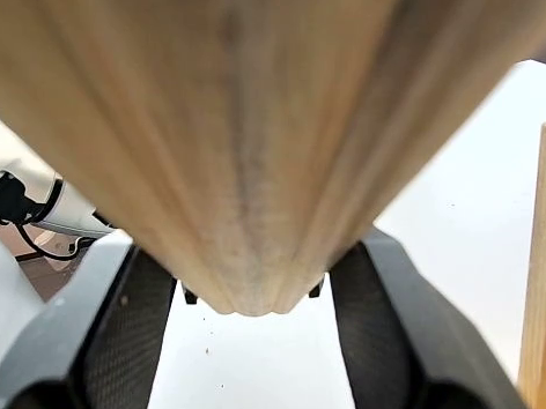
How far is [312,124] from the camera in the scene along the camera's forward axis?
0.05 metres

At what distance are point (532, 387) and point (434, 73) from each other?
26.5cm

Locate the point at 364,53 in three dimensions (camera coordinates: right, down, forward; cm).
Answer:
(1.0, -1.7, 4.0)

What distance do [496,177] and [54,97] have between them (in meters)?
0.56

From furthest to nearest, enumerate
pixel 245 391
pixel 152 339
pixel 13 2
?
pixel 245 391
pixel 152 339
pixel 13 2

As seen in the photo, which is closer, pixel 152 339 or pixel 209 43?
pixel 209 43

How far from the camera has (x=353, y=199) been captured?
0.06 meters

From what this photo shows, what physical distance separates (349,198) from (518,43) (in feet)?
0.10

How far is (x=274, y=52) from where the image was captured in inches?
1.49

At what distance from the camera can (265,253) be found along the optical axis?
0.07m

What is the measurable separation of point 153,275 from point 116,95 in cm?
4.8

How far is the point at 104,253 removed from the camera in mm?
71

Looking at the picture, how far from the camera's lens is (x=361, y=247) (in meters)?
0.07

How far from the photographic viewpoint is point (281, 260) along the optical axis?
2.92 inches

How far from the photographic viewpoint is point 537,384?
22.1 cm

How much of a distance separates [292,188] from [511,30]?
3.3 centimetres

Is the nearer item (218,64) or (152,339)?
(218,64)

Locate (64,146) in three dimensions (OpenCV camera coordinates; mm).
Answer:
(-28, -8, 46)

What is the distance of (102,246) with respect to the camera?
0.238ft

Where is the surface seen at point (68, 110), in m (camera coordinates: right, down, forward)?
(-0.025, -0.011, 0.042)

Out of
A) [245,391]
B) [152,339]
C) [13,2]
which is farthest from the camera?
[245,391]

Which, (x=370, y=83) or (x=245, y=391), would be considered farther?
(x=245, y=391)
